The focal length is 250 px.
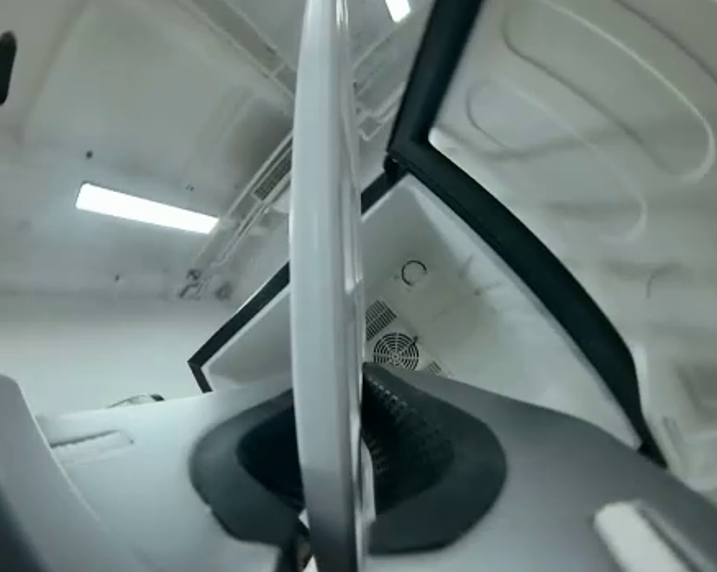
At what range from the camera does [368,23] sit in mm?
1833

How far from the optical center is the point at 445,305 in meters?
0.435

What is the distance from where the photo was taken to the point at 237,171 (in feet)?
8.193

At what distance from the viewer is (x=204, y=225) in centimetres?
208.9

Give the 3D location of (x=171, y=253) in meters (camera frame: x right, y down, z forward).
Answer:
(-2.334, -0.343, 2.662)

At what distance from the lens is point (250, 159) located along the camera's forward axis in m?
2.487

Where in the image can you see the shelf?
(327,159)

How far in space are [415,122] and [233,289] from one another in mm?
4088

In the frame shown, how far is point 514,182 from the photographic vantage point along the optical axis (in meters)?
0.155

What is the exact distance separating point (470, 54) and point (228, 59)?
95.95 inches

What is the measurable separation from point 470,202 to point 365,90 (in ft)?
9.949

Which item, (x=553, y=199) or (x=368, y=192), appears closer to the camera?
(x=553, y=199)

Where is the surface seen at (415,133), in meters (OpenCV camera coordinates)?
(0.051, -0.133, 0.189)

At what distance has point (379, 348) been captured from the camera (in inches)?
18.36

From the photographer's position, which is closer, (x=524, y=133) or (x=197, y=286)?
(x=524, y=133)

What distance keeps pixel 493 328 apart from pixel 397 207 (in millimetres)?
285

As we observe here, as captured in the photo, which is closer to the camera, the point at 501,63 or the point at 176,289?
the point at 501,63

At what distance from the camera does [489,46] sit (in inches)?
4.28
